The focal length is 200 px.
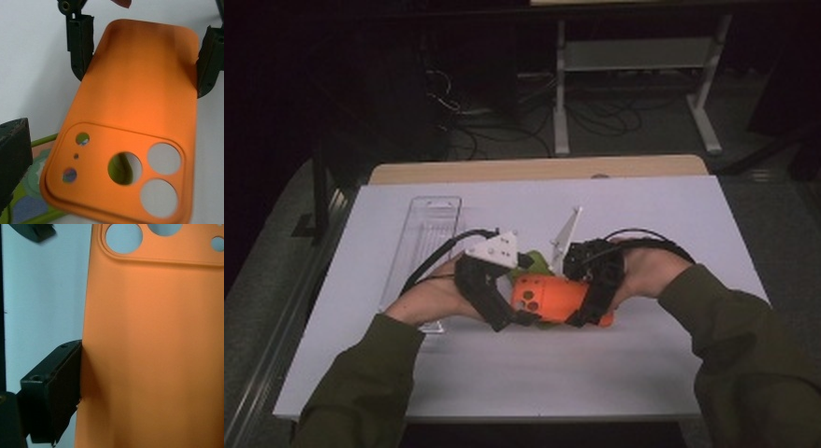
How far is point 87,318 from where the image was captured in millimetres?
83

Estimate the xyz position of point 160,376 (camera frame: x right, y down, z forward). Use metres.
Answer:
(0.018, 0.016, 0.076)

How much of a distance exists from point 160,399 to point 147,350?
19mm

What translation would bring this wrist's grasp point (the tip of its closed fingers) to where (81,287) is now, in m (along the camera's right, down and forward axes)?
(-0.053, -0.053, 0.087)

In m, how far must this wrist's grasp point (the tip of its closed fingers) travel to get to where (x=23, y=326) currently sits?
0.142

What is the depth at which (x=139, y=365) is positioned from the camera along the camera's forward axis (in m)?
0.078

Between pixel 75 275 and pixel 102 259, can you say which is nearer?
pixel 102 259

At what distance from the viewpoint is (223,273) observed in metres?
0.076

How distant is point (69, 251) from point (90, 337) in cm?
14.7

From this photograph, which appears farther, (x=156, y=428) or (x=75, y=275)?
(x=75, y=275)

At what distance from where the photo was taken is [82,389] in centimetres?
8.1

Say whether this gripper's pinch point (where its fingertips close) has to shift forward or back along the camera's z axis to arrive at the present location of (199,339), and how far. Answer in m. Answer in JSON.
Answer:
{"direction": "back", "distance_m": 0.035}

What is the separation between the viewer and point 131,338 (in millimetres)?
79

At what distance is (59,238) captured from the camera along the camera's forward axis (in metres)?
0.204

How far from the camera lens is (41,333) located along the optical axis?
19.9 centimetres

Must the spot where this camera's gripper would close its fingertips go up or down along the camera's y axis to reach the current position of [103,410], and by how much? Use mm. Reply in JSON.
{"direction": "down", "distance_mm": 22}

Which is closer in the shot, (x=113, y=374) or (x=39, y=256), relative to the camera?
(x=113, y=374)

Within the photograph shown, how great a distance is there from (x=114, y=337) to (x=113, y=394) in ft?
0.072

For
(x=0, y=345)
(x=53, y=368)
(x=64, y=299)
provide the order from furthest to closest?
(x=0, y=345) > (x=64, y=299) > (x=53, y=368)

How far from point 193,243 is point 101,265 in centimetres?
3.8

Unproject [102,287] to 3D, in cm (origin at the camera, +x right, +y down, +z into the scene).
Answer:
(-0.4, -2.0, 8.3)

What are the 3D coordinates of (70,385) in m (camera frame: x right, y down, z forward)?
(-0.014, 0.018, 0.075)

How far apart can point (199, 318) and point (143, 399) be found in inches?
1.49

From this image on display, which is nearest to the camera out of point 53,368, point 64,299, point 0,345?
point 53,368

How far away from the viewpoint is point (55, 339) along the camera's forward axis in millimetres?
196

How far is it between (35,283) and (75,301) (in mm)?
43

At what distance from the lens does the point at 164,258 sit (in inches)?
3.10
